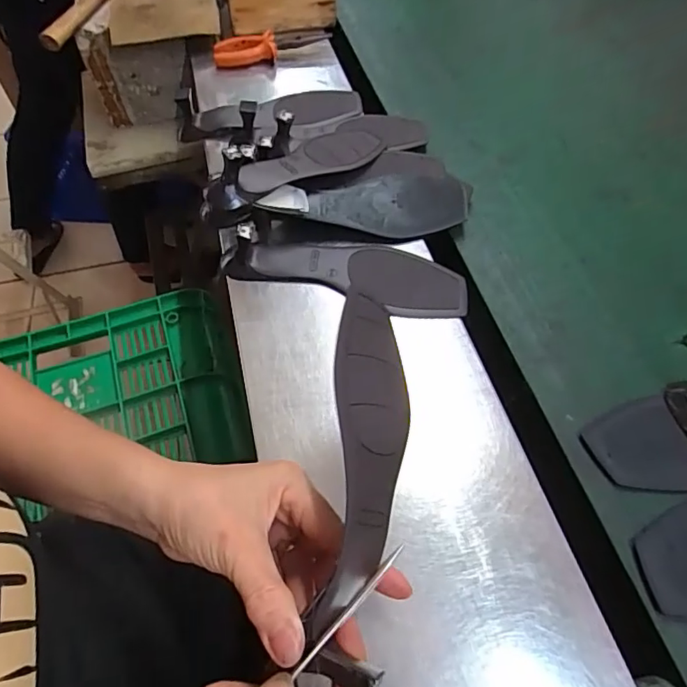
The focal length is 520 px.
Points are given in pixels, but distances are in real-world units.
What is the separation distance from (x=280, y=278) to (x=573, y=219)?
31.5 cm

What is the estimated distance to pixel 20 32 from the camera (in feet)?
3.069

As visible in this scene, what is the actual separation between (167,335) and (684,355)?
0.616 m

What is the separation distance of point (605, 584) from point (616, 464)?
0.088 m

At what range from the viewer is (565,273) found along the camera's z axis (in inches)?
20.51

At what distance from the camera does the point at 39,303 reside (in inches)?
60.47

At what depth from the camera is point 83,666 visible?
246mm

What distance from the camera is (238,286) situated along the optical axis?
0.495 meters

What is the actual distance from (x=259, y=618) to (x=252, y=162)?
417mm

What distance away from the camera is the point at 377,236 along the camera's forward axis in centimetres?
51.7

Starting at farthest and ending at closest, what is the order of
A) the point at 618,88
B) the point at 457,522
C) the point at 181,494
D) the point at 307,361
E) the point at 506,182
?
the point at 618,88, the point at 506,182, the point at 307,361, the point at 457,522, the point at 181,494

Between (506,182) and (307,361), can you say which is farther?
(506,182)

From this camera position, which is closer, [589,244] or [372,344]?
[372,344]

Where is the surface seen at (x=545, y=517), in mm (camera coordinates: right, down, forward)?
(140, 122, 370)

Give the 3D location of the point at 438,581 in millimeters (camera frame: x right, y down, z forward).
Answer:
(62, 157, 346)

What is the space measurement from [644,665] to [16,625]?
0.379 m

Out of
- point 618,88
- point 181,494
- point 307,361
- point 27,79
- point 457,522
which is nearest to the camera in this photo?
point 181,494

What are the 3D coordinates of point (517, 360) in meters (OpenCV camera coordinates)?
(0.154, 0.015, 0.469)

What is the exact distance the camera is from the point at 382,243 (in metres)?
0.515

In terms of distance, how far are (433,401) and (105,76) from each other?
72.0 centimetres

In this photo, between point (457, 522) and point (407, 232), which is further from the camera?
point (407, 232)

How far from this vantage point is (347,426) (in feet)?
0.873

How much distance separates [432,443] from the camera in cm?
40.2
